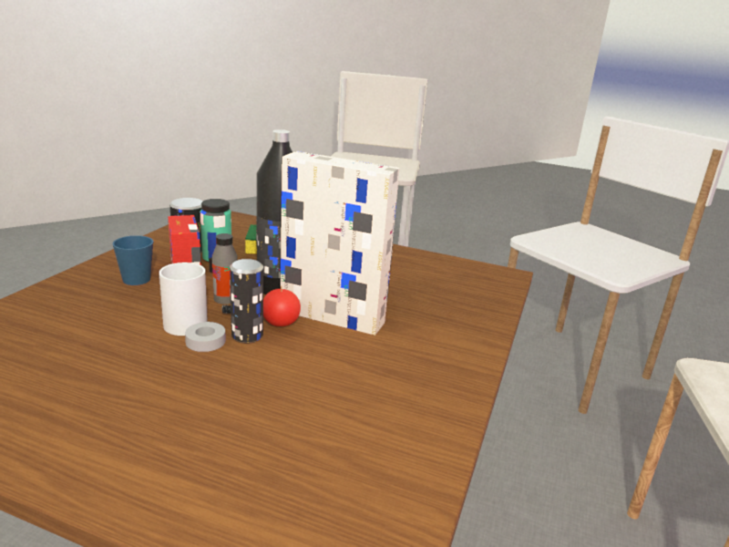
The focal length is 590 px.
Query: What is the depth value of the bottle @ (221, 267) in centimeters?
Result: Measured from the camera, the bottle @ (221, 267) is 107.5 centimeters away.
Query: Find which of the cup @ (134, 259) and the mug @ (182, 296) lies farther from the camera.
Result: Between the cup @ (134, 259) and the mug @ (182, 296), the object deeper in the scene is the cup.
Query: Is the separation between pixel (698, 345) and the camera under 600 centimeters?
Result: Yep
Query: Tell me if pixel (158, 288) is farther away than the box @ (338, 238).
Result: Yep
